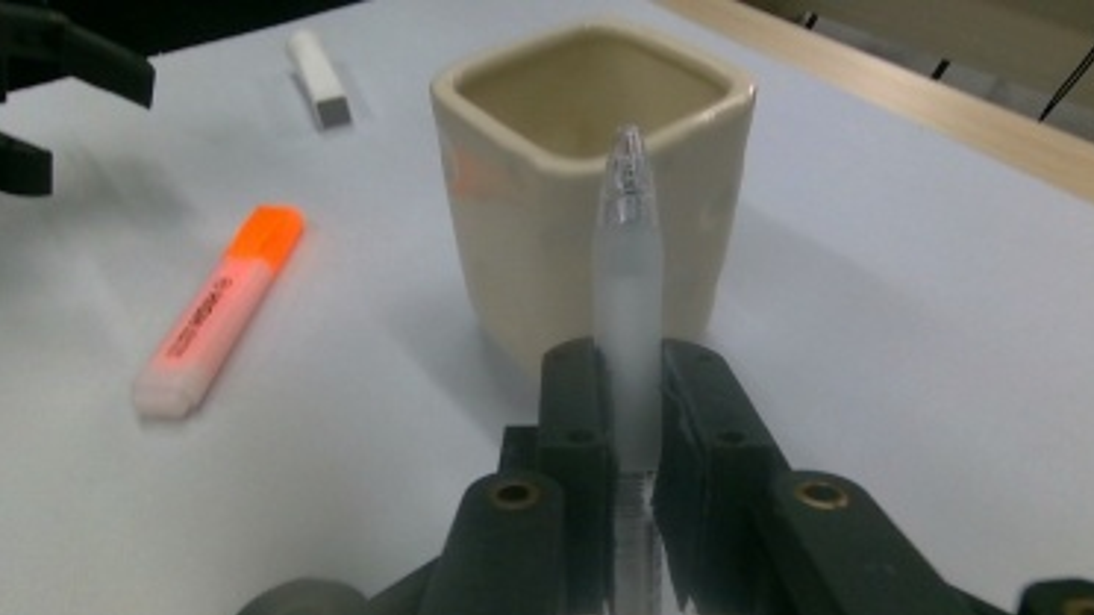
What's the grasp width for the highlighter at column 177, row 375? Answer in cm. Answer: I'd estimate 2.4 cm.
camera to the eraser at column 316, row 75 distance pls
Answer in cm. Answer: Close to 38.7 cm.
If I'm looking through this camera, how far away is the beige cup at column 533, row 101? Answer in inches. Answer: About 9.0 in from the camera.
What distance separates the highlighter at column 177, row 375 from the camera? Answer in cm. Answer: Estimated at 24.2 cm.
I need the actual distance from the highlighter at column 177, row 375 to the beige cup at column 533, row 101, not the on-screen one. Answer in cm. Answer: It comes to 16.9 cm.
